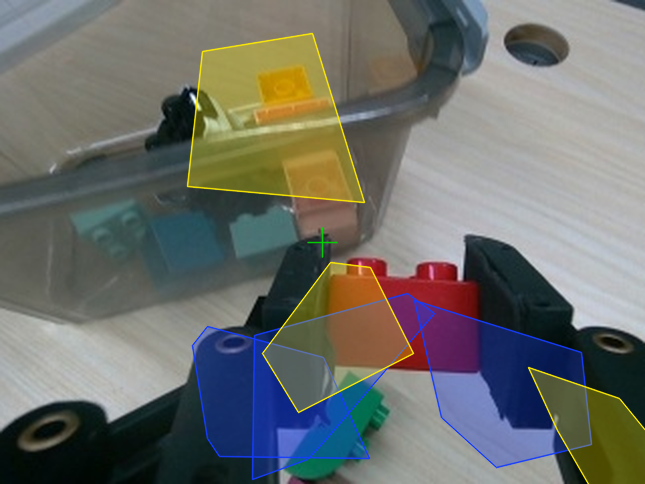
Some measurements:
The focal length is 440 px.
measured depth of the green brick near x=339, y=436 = 0.18 m.
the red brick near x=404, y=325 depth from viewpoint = 0.09 m.
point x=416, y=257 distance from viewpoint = 0.25 m.
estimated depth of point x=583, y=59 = 0.32 m.
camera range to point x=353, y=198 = 0.20 m.
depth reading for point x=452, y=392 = 0.22 m.
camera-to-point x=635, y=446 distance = 0.05 m.
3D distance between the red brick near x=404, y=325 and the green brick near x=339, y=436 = 0.11 m.
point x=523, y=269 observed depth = 0.08 m.
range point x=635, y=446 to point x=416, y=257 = 0.21 m.
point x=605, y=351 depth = 0.06 m.
